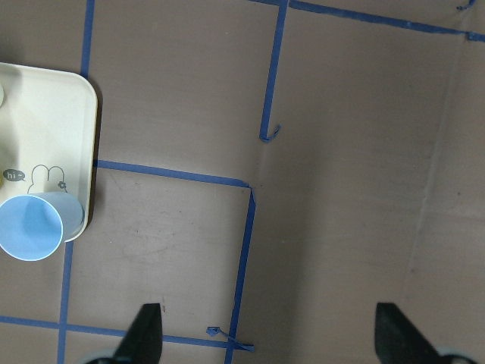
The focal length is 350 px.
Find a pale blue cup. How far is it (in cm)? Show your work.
Position in the image: (38, 221)
Endpoints: (41, 193), (41, 258)
Apparent size = 258 - 193 = 65 px
Actual size ≈ 7.8 cm
Depth = focal length * actual size / apparent size = 350 * 7.8 / 65 = 42.0 cm
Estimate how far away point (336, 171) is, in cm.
48.5
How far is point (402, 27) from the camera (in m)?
0.46
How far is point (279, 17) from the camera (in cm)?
45.4
